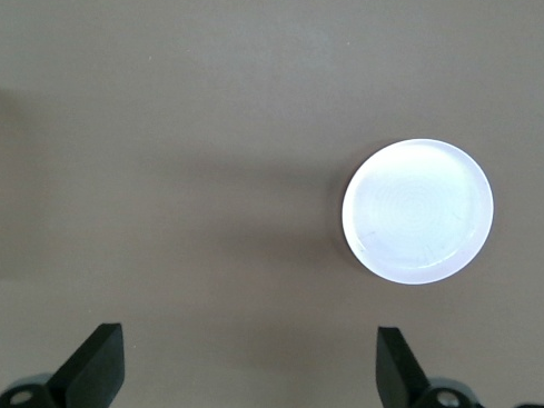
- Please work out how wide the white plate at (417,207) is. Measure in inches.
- About 7.2 inches.
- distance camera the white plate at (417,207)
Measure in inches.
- Depth: 21.4 inches.
